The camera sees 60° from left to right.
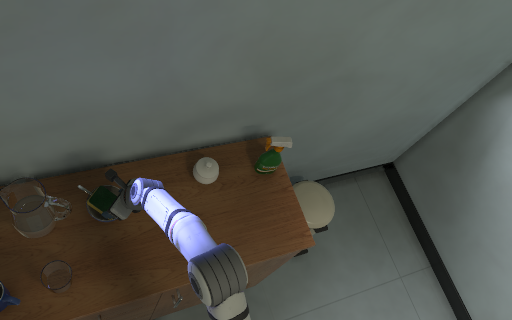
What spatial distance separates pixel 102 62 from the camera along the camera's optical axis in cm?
103.6

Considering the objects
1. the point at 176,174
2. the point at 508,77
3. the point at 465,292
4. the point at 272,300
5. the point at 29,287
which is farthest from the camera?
the point at 465,292

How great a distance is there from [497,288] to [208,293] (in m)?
1.961

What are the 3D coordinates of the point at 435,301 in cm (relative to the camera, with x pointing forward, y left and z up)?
(251.4, -101.6, -80.1)

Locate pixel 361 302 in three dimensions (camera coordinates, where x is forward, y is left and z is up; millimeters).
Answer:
(2390, -567, -766)

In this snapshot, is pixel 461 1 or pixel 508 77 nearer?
pixel 461 1

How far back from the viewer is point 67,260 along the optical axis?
4.322 feet

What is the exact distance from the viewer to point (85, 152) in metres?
1.381

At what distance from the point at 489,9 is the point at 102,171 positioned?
1.367 m

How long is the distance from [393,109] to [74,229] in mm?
1373

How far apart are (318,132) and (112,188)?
89.7cm

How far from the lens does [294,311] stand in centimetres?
226.9

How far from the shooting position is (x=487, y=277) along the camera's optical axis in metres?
2.265

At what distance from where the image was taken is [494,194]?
2.135 m

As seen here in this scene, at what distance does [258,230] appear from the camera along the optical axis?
5.006 feet

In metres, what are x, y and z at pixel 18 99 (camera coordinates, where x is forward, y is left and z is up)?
(1.052, 0.562, 0.143)

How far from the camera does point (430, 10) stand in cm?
132.0

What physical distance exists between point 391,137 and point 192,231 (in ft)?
5.447

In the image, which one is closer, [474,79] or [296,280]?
[474,79]

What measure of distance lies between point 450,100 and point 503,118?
23.9 centimetres

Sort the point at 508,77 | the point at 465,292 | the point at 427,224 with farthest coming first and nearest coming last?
the point at 427,224 > the point at 465,292 > the point at 508,77

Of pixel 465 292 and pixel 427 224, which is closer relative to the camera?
pixel 465 292

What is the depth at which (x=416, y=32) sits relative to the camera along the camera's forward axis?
1.409 metres
